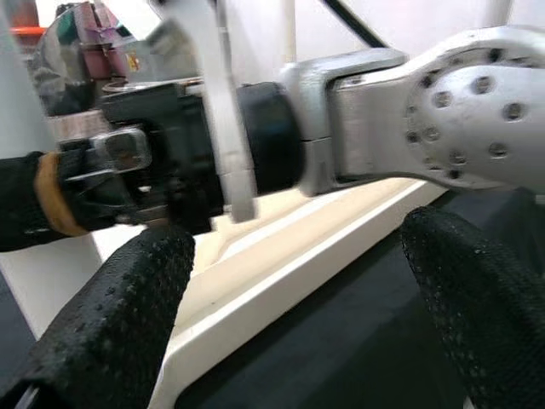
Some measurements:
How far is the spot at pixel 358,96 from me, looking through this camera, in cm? Estimated at 12.6cm.
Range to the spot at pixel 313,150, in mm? 133mm, roughly.
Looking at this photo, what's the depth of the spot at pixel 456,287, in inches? It's 3.0in away.
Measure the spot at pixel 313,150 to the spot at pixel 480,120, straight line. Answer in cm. Roughly 5.6cm in a straight line.
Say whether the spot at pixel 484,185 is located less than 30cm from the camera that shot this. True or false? True.
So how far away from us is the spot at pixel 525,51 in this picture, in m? About 0.104m from the camera.
